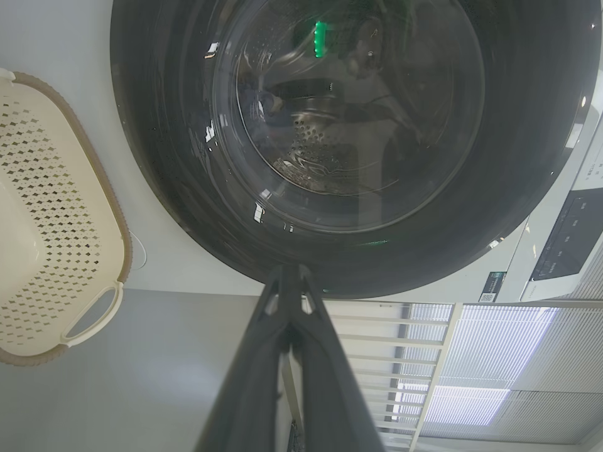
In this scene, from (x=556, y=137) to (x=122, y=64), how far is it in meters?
0.430

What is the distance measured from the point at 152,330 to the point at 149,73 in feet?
2.062

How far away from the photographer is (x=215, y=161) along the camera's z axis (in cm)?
37.0

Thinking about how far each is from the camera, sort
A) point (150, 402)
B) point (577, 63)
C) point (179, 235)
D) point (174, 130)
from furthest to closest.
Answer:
point (150, 402)
point (179, 235)
point (174, 130)
point (577, 63)

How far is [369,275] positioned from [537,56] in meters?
0.282

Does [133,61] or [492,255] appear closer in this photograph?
[133,61]

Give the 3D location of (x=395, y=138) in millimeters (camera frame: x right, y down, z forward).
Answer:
(114, -105, 369)

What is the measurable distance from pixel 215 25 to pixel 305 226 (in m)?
0.249

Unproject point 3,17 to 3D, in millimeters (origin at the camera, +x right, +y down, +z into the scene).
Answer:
(-341, -240, 319)

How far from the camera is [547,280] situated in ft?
1.467

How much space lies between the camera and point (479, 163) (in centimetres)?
33.3

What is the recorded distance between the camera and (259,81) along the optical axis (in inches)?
13.92

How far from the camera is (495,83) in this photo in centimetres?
28.9

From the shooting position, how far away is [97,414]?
55.7cm

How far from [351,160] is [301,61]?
0.133m

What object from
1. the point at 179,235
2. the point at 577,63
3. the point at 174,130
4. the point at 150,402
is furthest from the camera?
the point at 150,402

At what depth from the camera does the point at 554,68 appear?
0.829 feet

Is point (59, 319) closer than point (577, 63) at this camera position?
No

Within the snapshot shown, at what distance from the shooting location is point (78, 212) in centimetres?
43.4

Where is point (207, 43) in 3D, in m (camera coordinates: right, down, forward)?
(-0.093, -0.181, 0.297)

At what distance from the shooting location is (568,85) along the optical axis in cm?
25.6

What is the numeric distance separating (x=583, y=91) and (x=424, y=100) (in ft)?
0.451

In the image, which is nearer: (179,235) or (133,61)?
(133,61)
